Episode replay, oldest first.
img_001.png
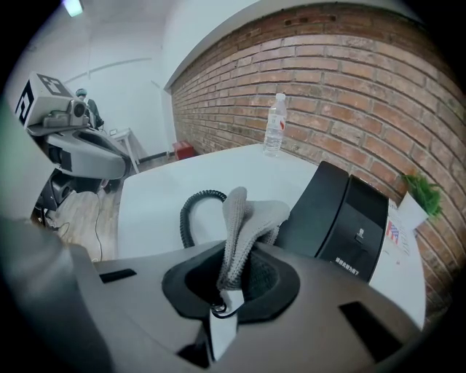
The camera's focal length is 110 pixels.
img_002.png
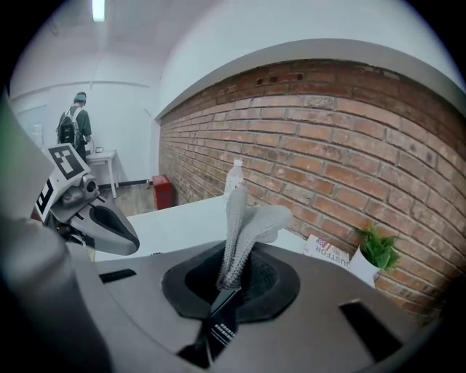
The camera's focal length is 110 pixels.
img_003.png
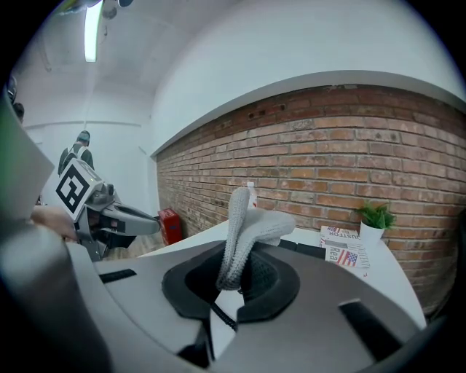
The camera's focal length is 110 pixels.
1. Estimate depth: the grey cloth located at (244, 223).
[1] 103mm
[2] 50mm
[1] 103mm
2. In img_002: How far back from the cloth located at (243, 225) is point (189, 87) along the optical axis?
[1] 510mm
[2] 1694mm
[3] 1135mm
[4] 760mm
[1] 510mm
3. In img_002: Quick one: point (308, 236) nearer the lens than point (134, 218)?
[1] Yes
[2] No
[2] No
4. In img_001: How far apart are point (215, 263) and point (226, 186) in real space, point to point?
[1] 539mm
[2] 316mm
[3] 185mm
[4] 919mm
[3] 185mm
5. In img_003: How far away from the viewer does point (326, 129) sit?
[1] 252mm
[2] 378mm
[2] 378mm
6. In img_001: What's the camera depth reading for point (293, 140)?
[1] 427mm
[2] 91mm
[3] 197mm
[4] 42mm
[1] 427mm
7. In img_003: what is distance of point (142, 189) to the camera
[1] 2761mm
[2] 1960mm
[2] 1960mm
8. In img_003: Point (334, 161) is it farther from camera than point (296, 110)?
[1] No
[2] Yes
[1] No
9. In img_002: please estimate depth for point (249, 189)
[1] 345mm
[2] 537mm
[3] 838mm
[2] 537mm
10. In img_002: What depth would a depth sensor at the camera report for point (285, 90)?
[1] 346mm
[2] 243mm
[1] 346mm
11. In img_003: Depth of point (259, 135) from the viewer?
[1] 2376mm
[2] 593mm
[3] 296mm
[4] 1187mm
[2] 593mm
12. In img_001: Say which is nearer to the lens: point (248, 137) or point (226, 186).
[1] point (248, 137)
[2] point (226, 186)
[2] point (226, 186)
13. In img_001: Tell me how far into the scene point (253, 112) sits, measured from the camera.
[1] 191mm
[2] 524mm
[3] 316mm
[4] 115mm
[2] 524mm
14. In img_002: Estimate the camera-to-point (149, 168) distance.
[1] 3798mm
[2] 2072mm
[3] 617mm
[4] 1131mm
[2] 2072mm
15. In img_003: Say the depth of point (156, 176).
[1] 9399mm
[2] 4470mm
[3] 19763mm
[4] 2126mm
[4] 2126mm
